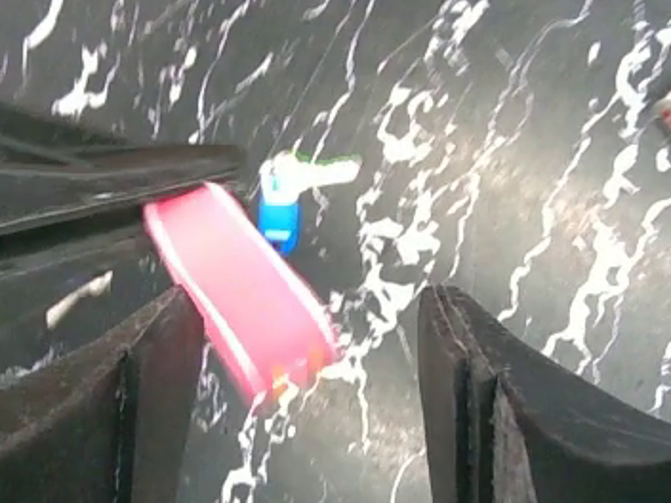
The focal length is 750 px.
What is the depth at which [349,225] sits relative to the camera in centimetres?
42.4

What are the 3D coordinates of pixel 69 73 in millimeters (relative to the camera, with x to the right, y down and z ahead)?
(-160, -107, 447)

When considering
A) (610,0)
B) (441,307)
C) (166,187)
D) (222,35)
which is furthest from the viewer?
(222,35)

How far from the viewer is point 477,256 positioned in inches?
16.28

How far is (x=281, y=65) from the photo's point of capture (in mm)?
427

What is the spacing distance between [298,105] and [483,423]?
0.356m

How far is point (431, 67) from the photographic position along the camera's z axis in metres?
0.415

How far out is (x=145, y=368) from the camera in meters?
0.102

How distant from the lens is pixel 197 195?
0.181 m

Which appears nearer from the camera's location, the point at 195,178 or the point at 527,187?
the point at 195,178

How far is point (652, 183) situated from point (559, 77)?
77 mm

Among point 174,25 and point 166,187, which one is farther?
point 174,25

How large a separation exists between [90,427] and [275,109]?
362 millimetres

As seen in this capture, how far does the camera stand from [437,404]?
4.79 inches

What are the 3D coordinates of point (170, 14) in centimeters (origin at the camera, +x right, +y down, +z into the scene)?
(-9.7, -14.0, 43.6)

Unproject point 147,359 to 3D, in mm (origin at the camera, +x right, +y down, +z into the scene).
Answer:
(-26, 15, 104)

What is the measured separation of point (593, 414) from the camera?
8.1cm

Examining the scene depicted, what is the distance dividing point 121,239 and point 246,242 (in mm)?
34

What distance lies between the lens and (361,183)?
0.422 metres

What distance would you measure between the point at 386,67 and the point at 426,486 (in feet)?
0.771

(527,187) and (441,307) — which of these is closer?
(441,307)

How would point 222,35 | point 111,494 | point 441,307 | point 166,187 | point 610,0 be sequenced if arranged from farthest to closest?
point 222,35
point 610,0
point 166,187
point 441,307
point 111,494

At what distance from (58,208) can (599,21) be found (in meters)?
0.331
